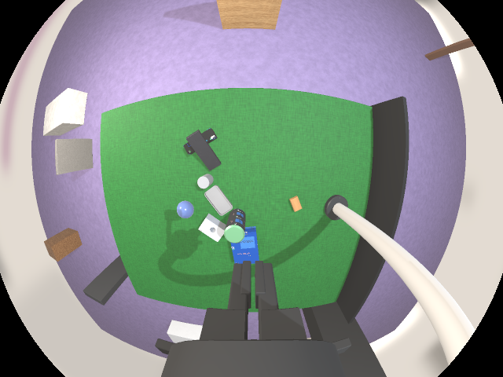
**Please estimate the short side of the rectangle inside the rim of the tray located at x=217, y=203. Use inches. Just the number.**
1.9

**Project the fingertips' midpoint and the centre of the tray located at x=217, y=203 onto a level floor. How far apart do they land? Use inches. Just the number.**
4.5

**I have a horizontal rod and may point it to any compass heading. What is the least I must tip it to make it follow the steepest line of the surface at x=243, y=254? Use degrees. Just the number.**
0

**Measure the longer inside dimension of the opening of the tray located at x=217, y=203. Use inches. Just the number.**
3.5

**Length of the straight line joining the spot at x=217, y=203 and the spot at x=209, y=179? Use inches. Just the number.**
3.8

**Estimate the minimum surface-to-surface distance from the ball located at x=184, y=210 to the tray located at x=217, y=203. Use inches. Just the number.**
2.0

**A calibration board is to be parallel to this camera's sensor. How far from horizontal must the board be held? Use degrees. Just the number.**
12

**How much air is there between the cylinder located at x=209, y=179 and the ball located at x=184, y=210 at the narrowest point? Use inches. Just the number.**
2.9

